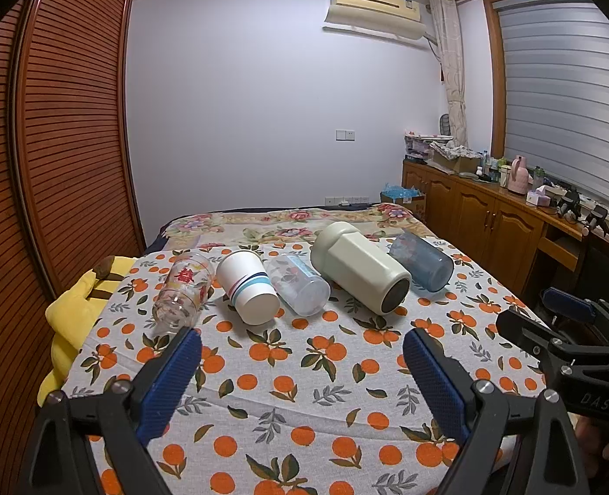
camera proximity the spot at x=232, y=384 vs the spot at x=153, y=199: the spot at x=232, y=384
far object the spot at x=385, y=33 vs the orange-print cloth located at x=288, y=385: the spot at x=385, y=33
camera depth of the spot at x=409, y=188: 2.30 m
